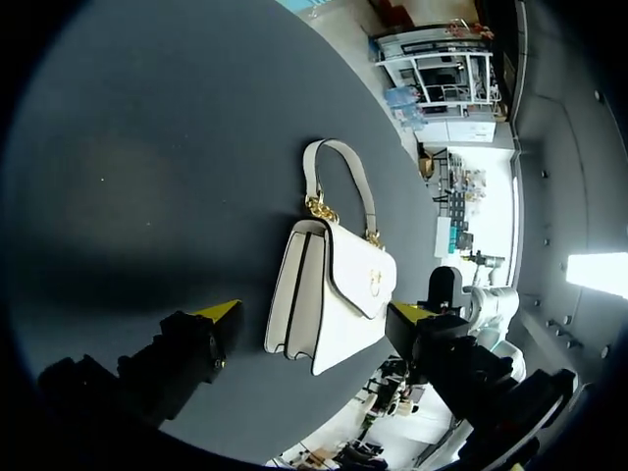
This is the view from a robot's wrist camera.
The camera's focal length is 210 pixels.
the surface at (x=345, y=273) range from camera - 18.1 centimeters.
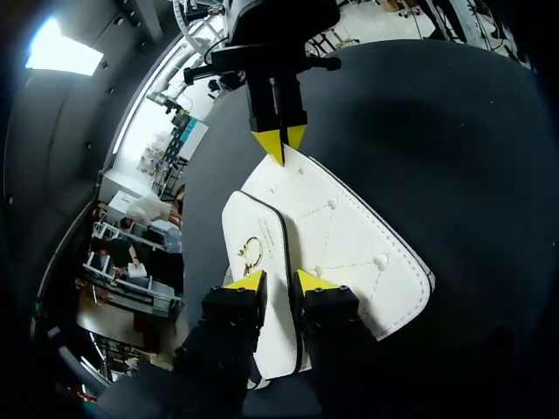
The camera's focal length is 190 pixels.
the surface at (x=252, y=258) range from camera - 15.3 centimeters.
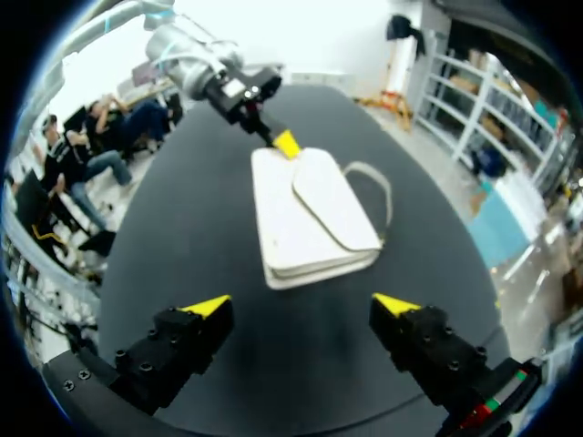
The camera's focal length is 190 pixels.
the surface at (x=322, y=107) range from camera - 59.6 centimeters.
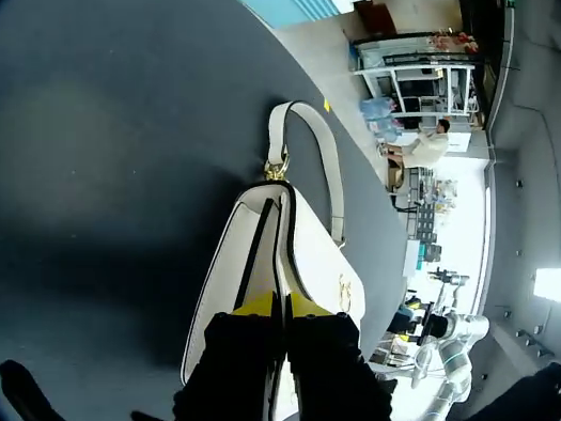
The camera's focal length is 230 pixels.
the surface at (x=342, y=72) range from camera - 247.0 centimeters.
